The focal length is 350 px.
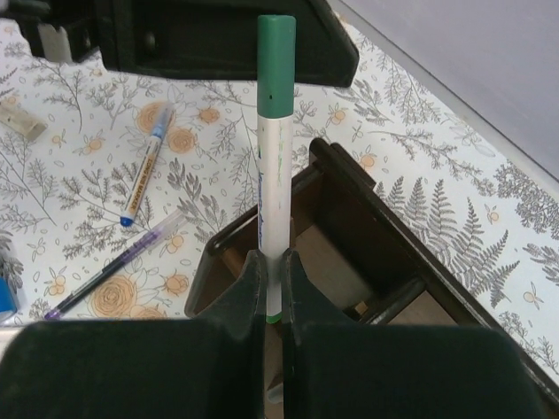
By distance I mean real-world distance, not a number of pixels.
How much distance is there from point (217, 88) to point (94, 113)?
0.432 ft

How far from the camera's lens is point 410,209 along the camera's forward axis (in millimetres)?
318

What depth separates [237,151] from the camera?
343 millimetres

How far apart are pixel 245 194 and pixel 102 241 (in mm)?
137

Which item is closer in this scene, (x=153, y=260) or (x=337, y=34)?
(x=337, y=34)

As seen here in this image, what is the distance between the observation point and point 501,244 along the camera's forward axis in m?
0.30

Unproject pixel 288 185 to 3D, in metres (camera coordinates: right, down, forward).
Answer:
(0.003, -0.009, 0.130)

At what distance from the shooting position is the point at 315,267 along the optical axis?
250 mm

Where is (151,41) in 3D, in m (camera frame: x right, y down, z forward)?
(-0.042, -0.055, 0.114)

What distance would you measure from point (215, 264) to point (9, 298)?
22.4 centimetres

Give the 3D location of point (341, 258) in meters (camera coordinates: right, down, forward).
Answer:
(0.045, 0.035, 0.250)

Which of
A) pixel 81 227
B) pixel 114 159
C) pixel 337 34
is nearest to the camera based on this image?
pixel 337 34

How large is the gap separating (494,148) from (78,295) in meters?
0.41

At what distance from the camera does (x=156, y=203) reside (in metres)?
0.33

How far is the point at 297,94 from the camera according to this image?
0.37m

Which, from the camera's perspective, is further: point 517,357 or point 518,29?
point 518,29

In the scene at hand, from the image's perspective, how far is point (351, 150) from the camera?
34.1 centimetres

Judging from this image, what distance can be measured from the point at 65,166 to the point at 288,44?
31.7 centimetres

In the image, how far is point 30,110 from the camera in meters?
0.37

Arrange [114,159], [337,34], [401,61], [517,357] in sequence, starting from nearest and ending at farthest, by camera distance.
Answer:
1. [517,357]
2. [337,34]
3. [114,159]
4. [401,61]

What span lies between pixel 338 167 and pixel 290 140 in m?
0.06

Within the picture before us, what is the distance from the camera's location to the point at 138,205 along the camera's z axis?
1.053 feet

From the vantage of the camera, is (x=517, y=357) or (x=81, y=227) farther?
(x=81, y=227)
